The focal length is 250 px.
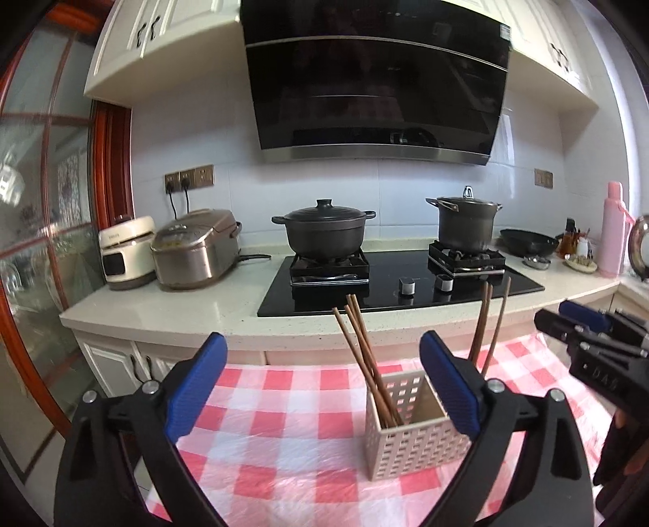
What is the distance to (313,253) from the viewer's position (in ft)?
2.186

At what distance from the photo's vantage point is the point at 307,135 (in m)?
0.768

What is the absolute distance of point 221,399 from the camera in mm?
404

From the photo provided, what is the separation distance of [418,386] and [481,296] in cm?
38.4

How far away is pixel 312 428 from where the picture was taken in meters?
0.345

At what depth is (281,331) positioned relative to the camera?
0.472 metres

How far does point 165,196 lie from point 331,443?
1139mm

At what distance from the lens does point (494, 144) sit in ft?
2.861

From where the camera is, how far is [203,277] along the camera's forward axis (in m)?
0.683

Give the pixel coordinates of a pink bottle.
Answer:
(613,229)

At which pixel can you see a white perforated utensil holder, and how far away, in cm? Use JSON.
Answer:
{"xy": [414, 440], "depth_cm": 20.3}

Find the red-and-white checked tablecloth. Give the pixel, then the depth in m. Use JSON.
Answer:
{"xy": [284, 410], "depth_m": 0.386}

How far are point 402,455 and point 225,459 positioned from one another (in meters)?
0.259

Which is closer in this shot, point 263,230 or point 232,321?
point 232,321

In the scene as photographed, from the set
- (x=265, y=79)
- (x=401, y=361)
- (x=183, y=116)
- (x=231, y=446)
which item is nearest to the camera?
(x=231, y=446)

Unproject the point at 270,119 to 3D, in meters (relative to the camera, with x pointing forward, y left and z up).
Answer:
(0.714, 0.176, 0.489)

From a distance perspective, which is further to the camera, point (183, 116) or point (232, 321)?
point (183, 116)

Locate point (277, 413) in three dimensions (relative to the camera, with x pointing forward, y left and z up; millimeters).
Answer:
(379, 81, -255)

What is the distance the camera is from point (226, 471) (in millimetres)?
254

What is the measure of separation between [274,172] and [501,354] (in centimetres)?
97.0

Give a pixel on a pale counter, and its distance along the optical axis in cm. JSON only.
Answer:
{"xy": [170, 312], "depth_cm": 55.1}
